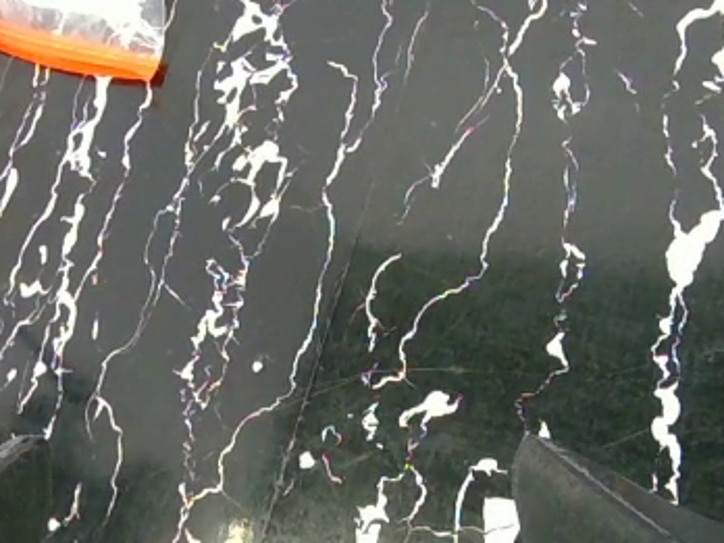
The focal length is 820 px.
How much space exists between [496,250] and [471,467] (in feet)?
0.265

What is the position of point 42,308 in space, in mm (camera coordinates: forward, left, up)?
(416, 168, -19)

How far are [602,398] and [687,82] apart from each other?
0.117m

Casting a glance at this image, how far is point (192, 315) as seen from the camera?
1.202 ft

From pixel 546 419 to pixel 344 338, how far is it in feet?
0.286

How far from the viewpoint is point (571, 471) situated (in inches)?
4.88

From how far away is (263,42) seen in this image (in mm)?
412

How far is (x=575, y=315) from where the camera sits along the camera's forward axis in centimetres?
28.7

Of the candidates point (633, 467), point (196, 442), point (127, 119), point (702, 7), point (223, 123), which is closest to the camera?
point (633, 467)

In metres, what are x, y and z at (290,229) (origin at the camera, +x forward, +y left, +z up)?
(0.359, 0.032, 0.018)

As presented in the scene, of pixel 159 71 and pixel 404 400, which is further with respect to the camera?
pixel 159 71

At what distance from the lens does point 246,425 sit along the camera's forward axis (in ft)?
1.083

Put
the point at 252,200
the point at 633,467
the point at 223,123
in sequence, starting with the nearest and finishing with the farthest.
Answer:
1. the point at 633,467
2. the point at 252,200
3. the point at 223,123

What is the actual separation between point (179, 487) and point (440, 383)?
121 millimetres

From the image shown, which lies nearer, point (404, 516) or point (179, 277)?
point (404, 516)

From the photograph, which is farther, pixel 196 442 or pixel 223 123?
pixel 223 123

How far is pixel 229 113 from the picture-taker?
40.4cm

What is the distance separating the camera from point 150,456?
34.6cm

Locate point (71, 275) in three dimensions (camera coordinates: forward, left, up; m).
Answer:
(0.415, 0.151, -0.002)

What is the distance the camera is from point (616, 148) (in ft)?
0.998

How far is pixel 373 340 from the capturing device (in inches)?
12.54

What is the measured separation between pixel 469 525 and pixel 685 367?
0.086 meters

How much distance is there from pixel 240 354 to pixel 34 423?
0.124 metres
